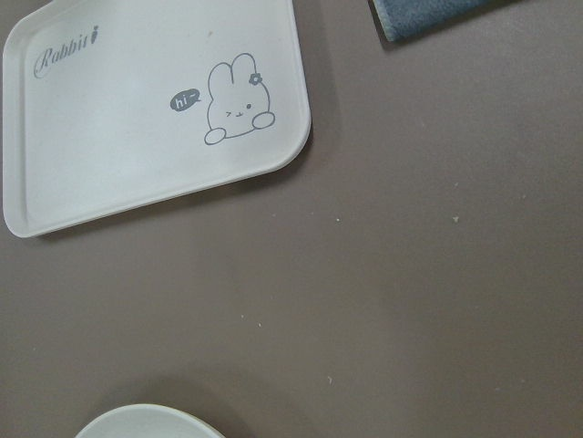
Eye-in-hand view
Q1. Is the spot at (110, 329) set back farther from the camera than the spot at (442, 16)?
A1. yes

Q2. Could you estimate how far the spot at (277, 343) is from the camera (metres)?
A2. 0.282

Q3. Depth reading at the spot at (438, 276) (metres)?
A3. 0.247

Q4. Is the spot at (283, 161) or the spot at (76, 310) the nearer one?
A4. spot at (283, 161)

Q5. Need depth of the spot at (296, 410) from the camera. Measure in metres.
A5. 0.271

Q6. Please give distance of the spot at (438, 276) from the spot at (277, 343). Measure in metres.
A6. 0.113

